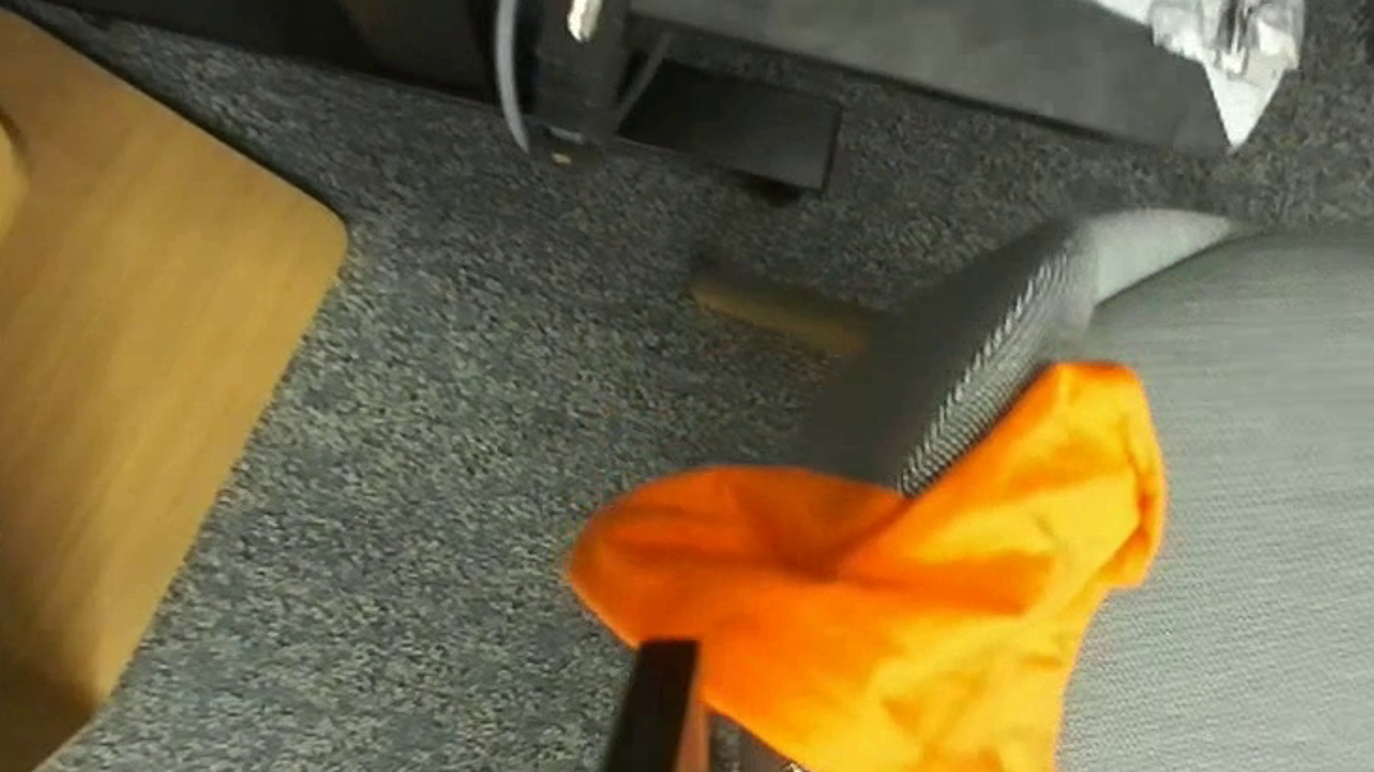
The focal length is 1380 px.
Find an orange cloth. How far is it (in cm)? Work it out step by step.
Pixel: (907, 624)
Edge pixels: (800, 765), (1095, 362)
Size in pixels = √((1095 - 800)² + (765 - 362)²) = 499 px
Real size ≈ 13.9 cm
Depth = focal length · real size / size in pixels = 1380 · 13.9 / 499 = 38.4 cm
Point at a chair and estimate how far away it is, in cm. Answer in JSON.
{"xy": [1339, 603], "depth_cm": 71.0}
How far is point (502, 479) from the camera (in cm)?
114.9
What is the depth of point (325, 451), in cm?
112.4
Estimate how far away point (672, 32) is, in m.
0.37
